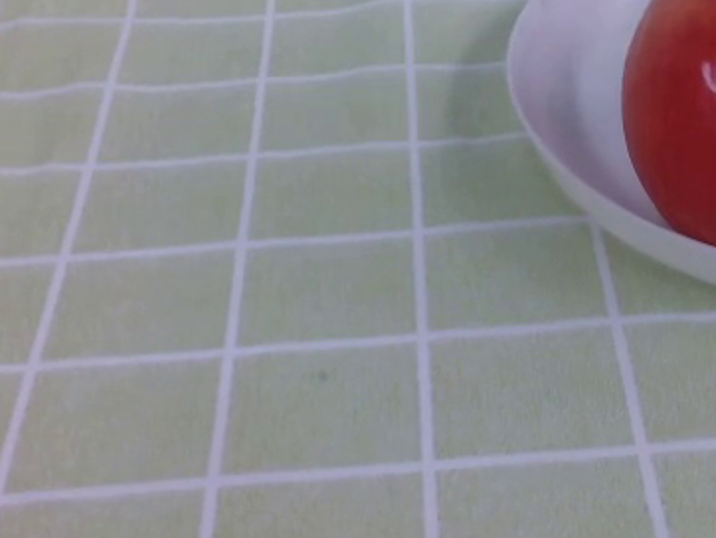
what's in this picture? a shiny red, apple-like object sits in a white dish at the right edge, on a pale green cloth with a white grid pattern.
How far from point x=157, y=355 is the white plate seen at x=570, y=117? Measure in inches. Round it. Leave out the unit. 5
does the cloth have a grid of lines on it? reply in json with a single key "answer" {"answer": "yes"}
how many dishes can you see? there's one dish in view.
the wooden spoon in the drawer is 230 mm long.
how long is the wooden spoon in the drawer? the wooden spoon in the drawer is 230 mm long.
